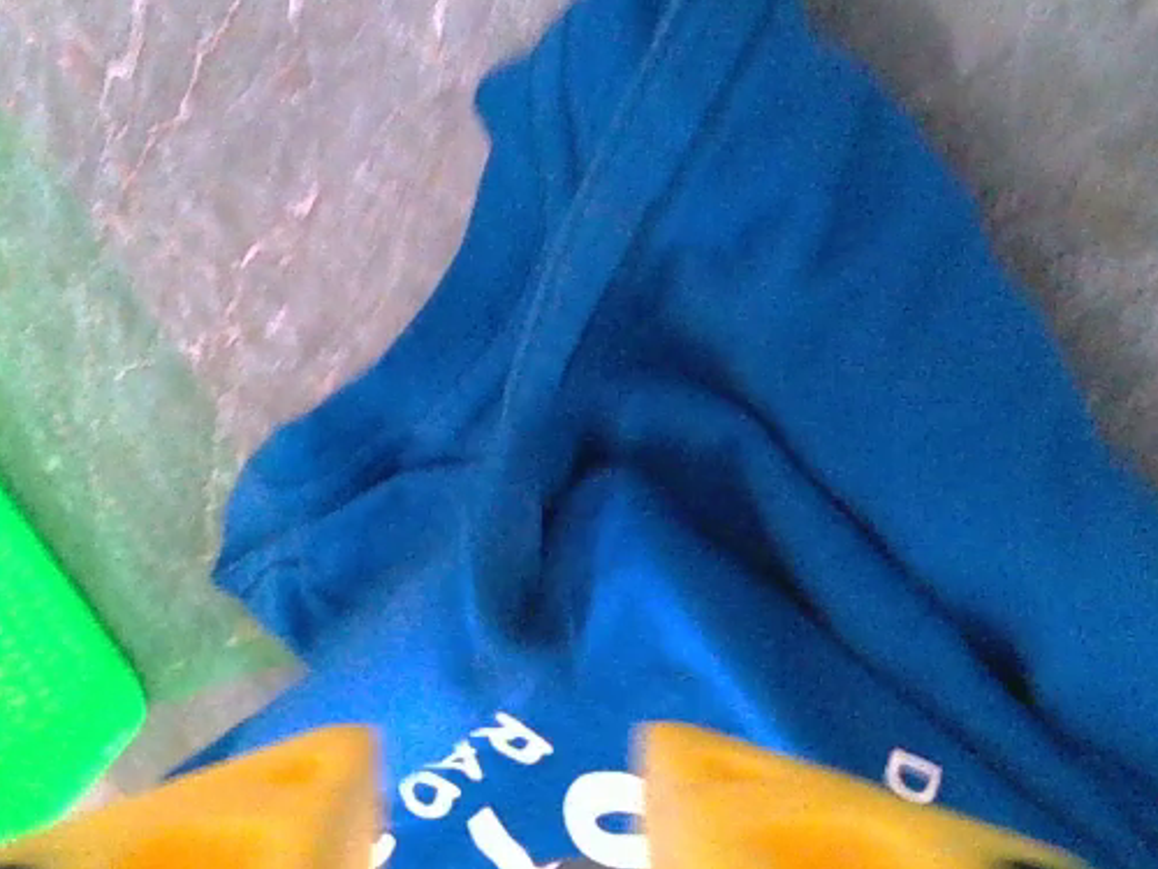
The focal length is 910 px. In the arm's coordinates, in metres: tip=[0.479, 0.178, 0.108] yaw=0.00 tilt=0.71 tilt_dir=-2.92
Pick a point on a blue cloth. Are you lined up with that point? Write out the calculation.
Blue cloth: at (726, 448)
Spot straight below the gripper: (753, 513)
Offset right in the picture ≈ -0.006 m
Offset up in the picture ≈ 0.008 m
Picture right, in the arm's axes = (cos(yaw), sin(yaw)) = (cos(0.00), sin(0.00)) = (1.000, 0.000)
Picture up, in the arm's axes = (-sin(yaw), cos(yaw)) = (0.000, 1.000)
Move = offset right * picture right + offset up * picture up = -0.006 * (1.000, 0.000) + 0.008 * (0.000, 1.000) = (-0.006, 0.008) m
Target = tip + move = (0.479, 0.178) + (-0.006, 0.008) = (0.473, 0.186) m
Distance to move = sqrt((-0.006)^2 + 0.008^2) = 0.010 m
Lined up (within 0.02 m)? 0.010 < 0.02, so yes
